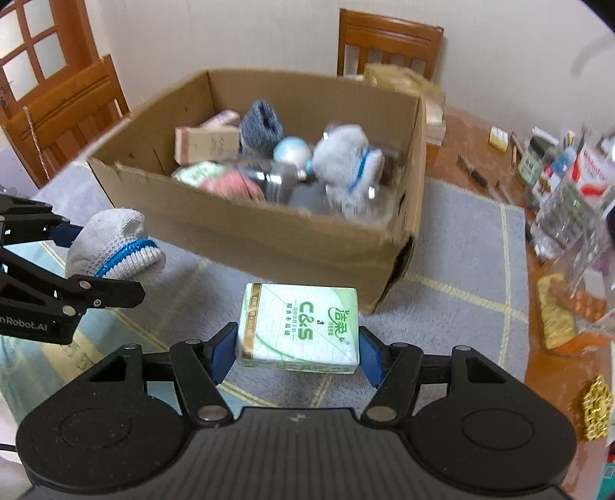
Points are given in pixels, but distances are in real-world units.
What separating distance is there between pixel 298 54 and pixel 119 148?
1095 millimetres

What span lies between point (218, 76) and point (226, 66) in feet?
3.672

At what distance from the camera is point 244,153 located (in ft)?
1.145

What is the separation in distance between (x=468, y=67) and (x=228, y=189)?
1.116m

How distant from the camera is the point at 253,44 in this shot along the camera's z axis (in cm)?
100.1

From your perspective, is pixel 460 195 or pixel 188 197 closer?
pixel 188 197

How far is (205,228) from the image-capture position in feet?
0.695

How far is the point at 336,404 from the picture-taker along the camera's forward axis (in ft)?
0.636

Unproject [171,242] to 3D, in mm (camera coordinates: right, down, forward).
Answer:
(-129, -22, 272)

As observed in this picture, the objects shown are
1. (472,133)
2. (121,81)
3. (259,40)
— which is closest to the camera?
(472,133)

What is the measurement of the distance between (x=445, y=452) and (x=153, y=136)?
364 millimetres

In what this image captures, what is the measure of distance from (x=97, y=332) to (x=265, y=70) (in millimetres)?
351

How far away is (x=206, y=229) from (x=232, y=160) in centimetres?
14.8

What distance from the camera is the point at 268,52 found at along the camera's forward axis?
1.018m

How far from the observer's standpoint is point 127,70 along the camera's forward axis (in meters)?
1.308

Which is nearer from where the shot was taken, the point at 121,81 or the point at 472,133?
the point at 472,133

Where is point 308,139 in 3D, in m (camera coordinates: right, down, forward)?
(0.014, -0.168, 0.359)

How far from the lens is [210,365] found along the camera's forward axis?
0.301 feet

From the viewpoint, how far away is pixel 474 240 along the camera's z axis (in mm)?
277

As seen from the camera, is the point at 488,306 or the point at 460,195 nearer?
the point at 488,306

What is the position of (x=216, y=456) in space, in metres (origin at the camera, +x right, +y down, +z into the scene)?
(-0.015, 0.035, 0.043)

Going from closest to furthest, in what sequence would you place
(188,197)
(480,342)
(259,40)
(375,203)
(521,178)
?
(188,197), (480,342), (375,203), (521,178), (259,40)

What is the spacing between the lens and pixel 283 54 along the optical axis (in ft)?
3.305
